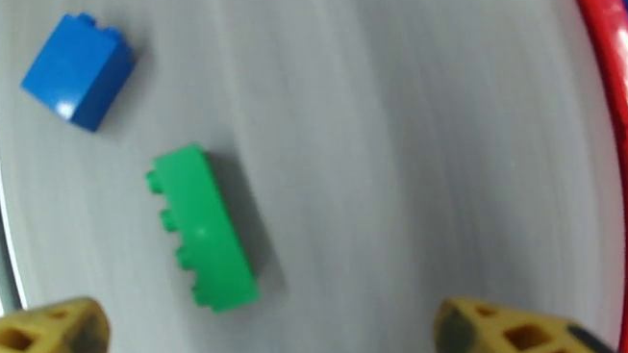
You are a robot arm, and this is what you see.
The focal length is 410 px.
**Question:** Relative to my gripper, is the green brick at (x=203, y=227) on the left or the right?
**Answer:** It's left for the green brick at (x=203, y=227).

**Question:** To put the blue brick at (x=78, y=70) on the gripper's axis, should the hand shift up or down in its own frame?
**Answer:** The gripper should go up.

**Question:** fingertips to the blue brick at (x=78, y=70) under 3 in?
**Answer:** No

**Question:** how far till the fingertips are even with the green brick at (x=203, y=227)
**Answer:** About 2.1 in.

